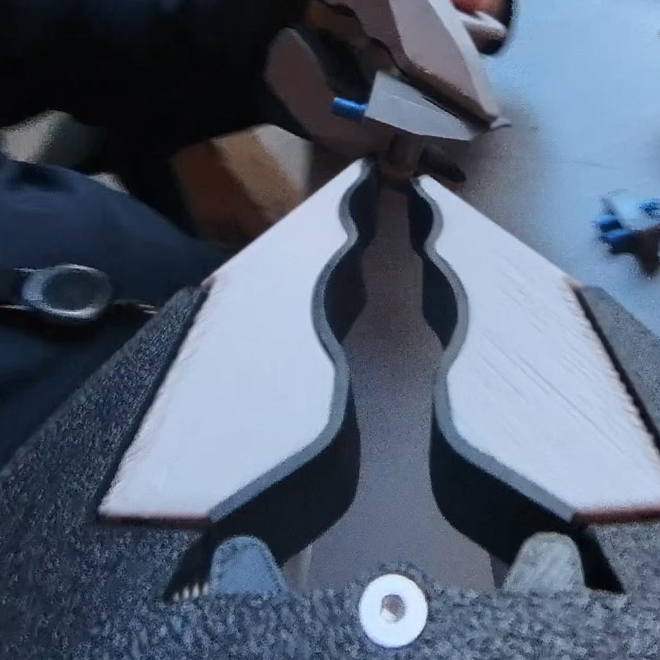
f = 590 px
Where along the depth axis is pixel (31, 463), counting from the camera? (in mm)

76 mm.

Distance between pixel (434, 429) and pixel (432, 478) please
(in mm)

7 mm.

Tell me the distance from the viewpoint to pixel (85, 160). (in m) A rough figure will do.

0.46 m.

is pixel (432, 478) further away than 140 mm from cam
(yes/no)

No.

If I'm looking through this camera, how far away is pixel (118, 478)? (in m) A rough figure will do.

0.07 m.

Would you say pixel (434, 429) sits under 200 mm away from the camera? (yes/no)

Yes.

